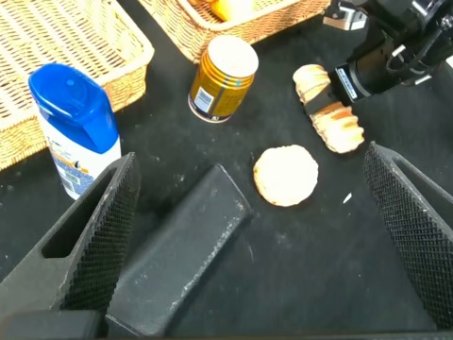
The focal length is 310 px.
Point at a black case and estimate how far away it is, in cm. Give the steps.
Position in the image: (182, 250)
Edges: (154, 236), (205, 272)
Apparent span = √((205 − 154)² + (272 − 236)²) = 62 px
Real span ≈ 6.0 cm
Depth = focal length × real span / apparent span = 310 × 6.0 / 62 = 30.0 cm
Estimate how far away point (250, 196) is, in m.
0.375
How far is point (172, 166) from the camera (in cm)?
35.7
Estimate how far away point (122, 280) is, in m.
0.259
